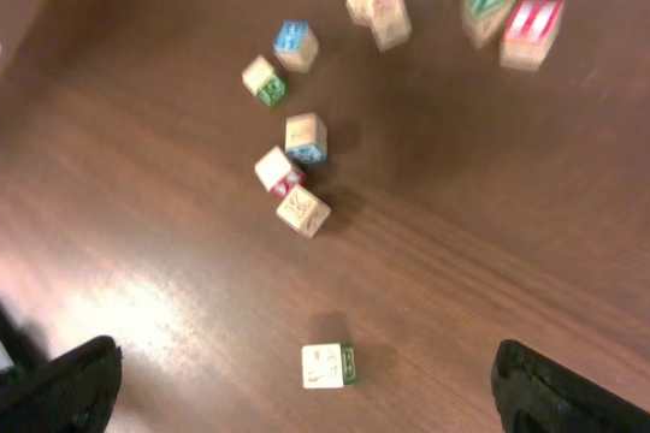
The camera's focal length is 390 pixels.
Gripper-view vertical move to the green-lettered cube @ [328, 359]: Down
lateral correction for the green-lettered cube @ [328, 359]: Right
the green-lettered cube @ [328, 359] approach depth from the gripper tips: 143 mm
